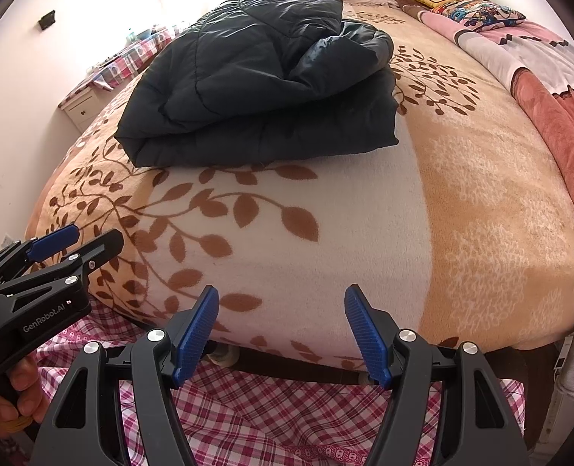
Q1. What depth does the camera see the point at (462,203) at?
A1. 6.8 in

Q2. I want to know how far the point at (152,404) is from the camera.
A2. 1.7 in

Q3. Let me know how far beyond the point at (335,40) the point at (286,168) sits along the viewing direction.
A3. 3.4 in

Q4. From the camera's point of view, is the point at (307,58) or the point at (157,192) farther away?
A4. the point at (157,192)

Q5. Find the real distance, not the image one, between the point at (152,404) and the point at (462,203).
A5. 9.9 in

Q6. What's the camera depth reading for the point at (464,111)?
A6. 9.3 in

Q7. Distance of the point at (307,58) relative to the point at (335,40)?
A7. 1.1 in

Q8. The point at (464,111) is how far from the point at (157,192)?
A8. 16.9 in

